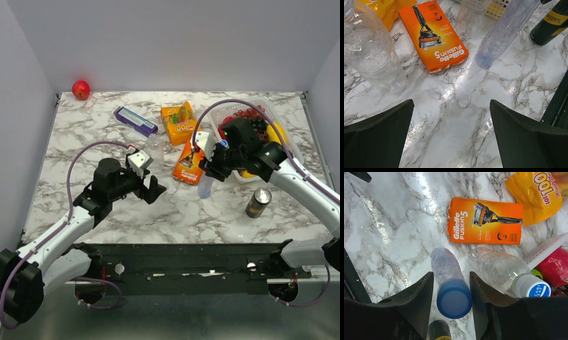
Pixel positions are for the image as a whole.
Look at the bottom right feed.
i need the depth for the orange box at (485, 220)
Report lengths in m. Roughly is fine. around 0.32 m
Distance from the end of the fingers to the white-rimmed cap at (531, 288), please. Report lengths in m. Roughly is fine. around 0.09 m
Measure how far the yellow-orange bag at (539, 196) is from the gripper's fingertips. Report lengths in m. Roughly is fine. around 0.28 m
